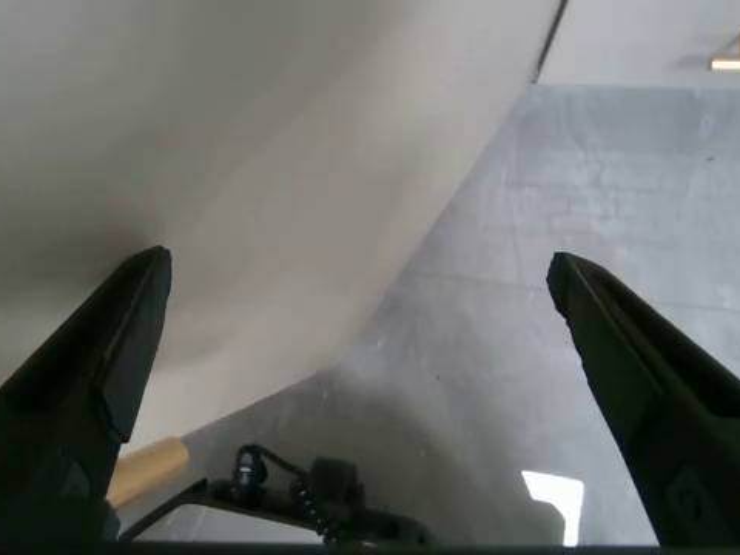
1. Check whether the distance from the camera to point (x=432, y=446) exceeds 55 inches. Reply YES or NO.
NO.
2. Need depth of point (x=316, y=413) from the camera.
Estimated at 27.7 inches.
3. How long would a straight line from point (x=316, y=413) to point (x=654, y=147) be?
About 22.4 inches apart.
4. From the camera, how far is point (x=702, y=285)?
25.4 inches.
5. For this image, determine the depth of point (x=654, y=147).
I'd say 26.7 inches.
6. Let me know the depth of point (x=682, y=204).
Somewhere near 26.2 inches.
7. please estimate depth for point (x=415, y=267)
Point (x=415, y=267) sits about 27.7 inches away.
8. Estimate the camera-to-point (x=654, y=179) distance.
Somewhere near 26.5 inches.
